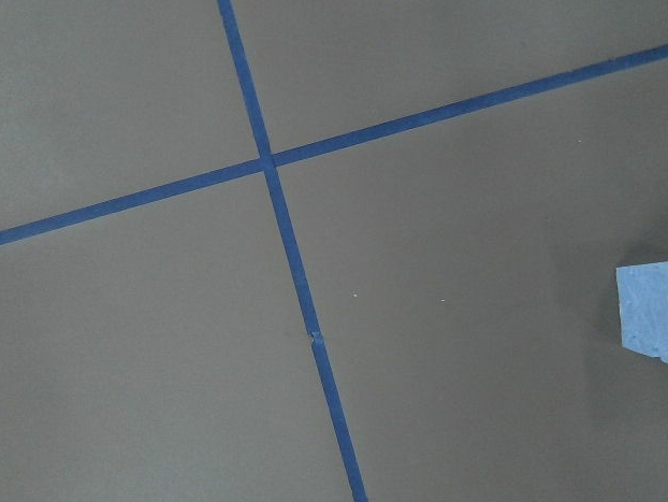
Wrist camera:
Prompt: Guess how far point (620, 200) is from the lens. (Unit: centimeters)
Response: approximately 37.7 centimeters

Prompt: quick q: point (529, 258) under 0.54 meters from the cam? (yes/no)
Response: yes

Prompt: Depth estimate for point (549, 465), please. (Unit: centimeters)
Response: approximately 37.9 centimeters

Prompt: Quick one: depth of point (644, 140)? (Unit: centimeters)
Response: approximately 37.6 centimeters

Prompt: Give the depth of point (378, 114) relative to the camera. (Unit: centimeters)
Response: approximately 37.8 centimeters

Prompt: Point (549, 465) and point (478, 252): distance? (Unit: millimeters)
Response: approximately 172 millimeters

